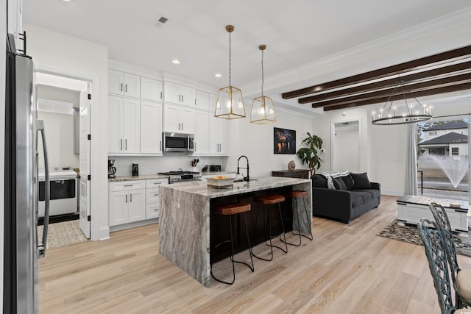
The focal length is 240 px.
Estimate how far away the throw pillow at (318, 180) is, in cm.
496.9
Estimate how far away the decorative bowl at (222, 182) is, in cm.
268.9
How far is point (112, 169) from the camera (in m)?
4.336
